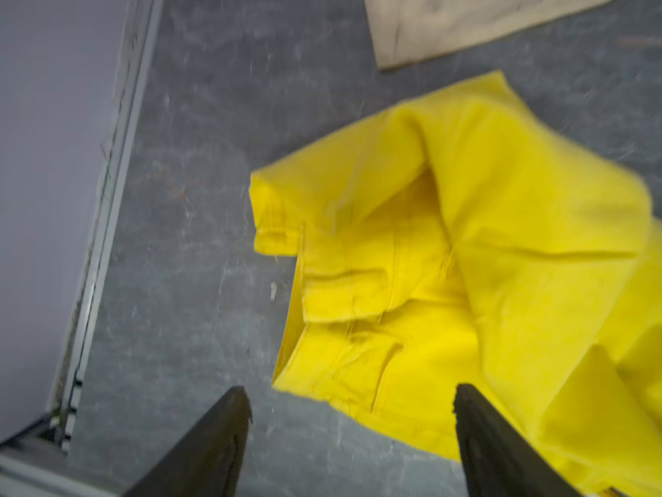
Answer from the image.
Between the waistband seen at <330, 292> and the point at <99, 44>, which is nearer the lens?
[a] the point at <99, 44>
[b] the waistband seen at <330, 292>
[b] the waistband seen at <330, 292>

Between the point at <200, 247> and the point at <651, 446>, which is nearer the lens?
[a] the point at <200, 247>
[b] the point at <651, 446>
[b] the point at <651, 446>

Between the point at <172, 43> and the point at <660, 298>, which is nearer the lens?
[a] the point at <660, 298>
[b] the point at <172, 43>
[a] the point at <660, 298>

